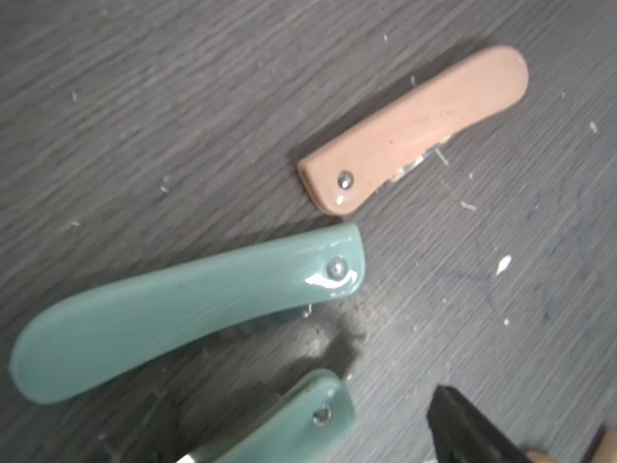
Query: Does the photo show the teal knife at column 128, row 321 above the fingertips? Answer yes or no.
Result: yes
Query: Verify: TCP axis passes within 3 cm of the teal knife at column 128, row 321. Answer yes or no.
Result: no
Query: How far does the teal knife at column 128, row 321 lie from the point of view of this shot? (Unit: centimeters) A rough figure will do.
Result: 9
